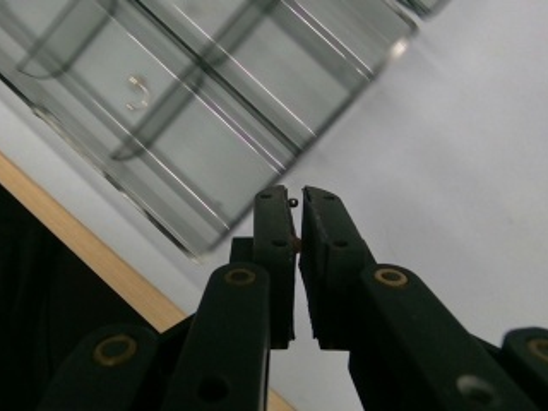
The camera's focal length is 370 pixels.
The spot at pixel (14, 214) and the spot at pixel (386, 144) differ in depth, and the closer of them is the spot at pixel (386, 144).
The spot at pixel (423, 69) has a depth from the camera of 0.18 m.
Between the spot at pixel (23, 336) and the spot at pixel (264, 86), the one lying at greater depth is the spot at pixel (23, 336).
Relative to the camera, the spot at pixel (533, 71) sits at a depth of 0.18 m.
